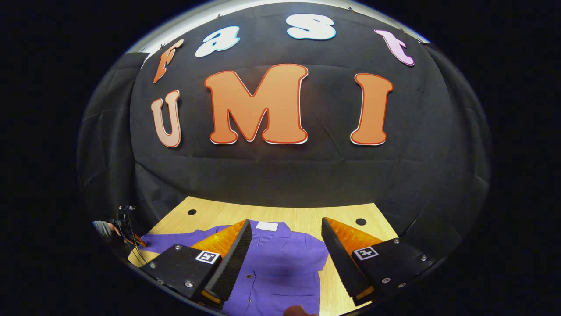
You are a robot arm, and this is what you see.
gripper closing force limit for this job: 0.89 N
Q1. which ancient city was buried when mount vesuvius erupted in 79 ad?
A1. pompeii was buried by that eruption, along with nearby herculaneum.

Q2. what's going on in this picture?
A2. a fisheye view shows a two-fingered gripper over a light wooden table with a purple shirt laid on it, in front of a black curtain with big decorative letters.

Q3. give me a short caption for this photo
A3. a gripper reaches toward a purple shirt on a table beneath big letters on a black backdrop.

Q4. Verify: the spot at pixel x=375, y=247 has smaller depth from the camera than the purple buttoned shirt near x=285, y=263. Yes or no?
A4. yes

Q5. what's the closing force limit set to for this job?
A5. 0.89 N

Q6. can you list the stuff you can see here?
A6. there's a purple shirt, a light wooden table, black gripper jaws with orange-yellow fingers, a black curtain and large colorful letters.

Q7. Give the depth of the wooden table near x=307, y=214 relative to the camera. Tell me briefly.
A7. The depth of the wooden table near x=307, y=214 is 24 inches.

